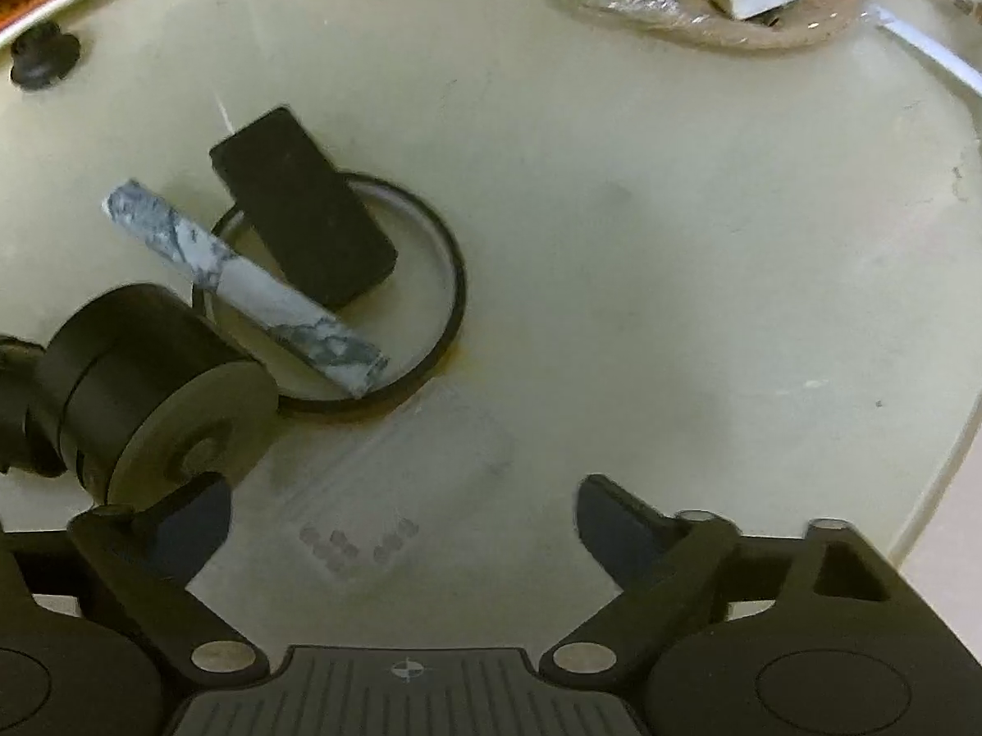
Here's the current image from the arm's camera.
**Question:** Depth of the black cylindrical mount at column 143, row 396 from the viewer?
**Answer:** Estimated at 12.8 centimetres.

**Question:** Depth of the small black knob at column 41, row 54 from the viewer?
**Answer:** Estimated at 24.4 centimetres.

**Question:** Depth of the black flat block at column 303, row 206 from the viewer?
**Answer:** Estimated at 19.0 centimetres.

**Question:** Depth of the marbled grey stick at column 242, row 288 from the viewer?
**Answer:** Estimated at 18.1 centimetres.

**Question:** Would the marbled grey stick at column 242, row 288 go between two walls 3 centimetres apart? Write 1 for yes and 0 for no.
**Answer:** 1

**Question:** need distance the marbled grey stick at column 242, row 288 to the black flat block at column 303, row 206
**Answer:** Around 3.3 centimetres, point to point.

